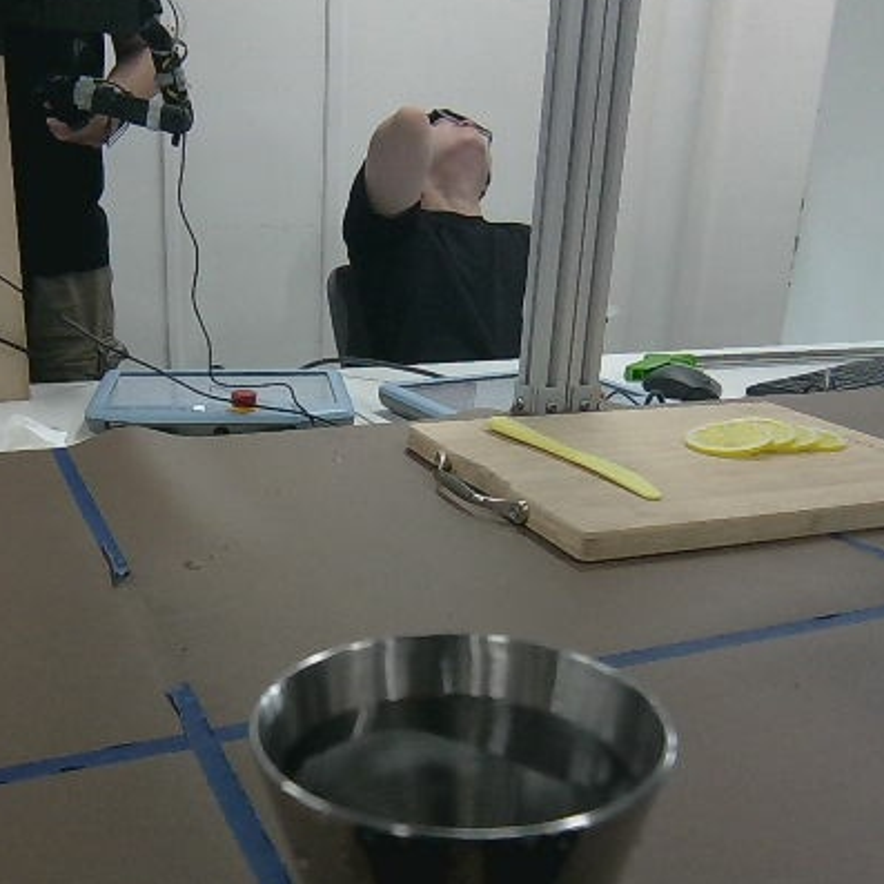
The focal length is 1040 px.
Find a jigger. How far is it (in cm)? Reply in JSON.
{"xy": [464, 780], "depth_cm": 19.5}
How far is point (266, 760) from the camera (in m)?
0.17
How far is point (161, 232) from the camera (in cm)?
255.3
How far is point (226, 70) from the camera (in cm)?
249.0
